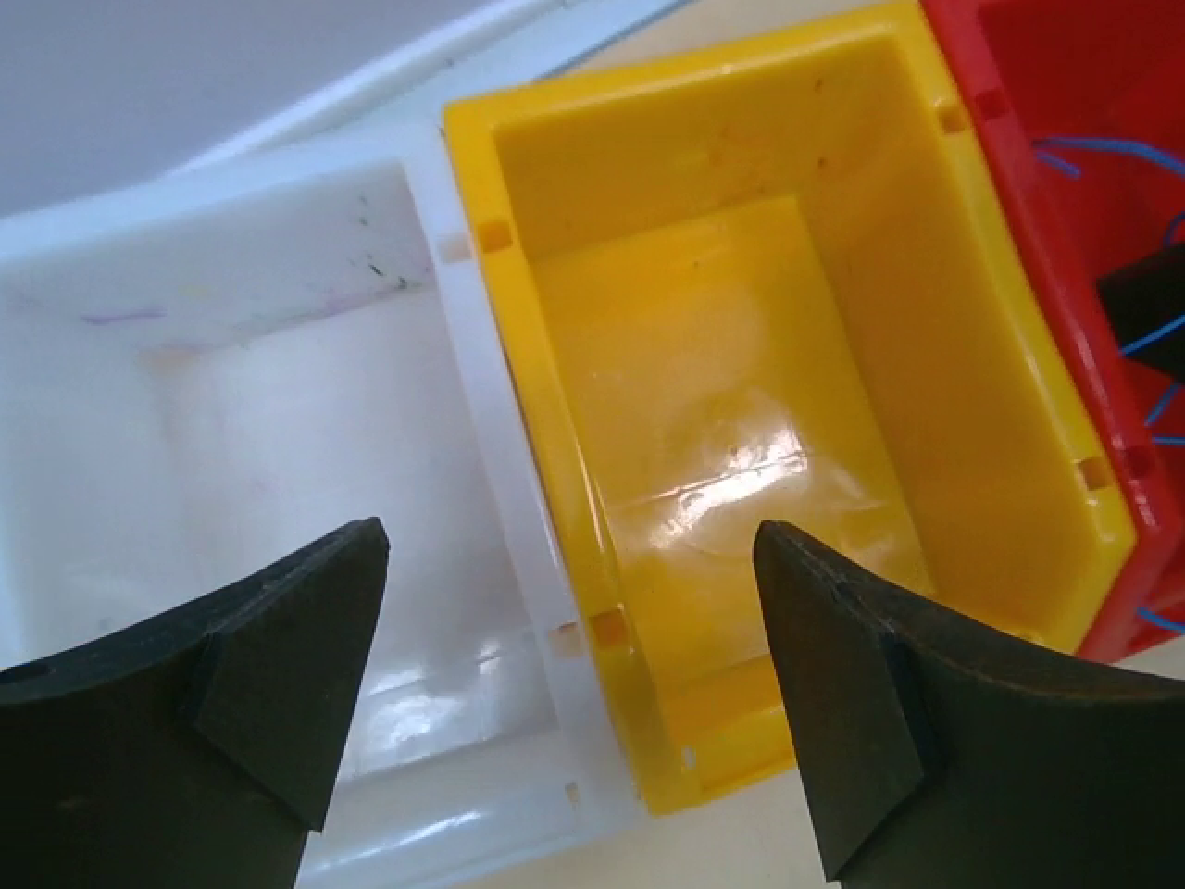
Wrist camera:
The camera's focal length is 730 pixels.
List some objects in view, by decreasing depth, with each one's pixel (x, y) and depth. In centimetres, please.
blue wire: [1121, 147], 23.6 cm
yellow plastic bin: [734, 287], 22.8 cm
white plastic bin: [212, 373], 21.8 cm
white plastic bin: [95, 97], 19.7 cm

